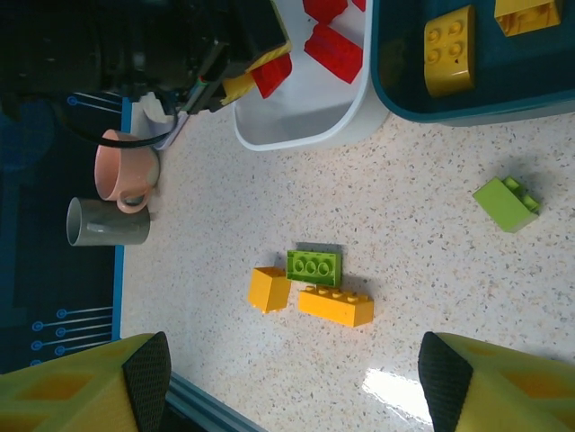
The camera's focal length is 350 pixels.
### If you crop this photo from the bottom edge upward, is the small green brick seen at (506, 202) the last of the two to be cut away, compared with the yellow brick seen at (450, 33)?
No.

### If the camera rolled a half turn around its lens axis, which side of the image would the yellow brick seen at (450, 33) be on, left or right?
Left.

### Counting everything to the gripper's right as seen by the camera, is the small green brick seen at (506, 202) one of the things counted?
Yes.

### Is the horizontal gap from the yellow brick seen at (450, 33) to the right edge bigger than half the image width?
No.

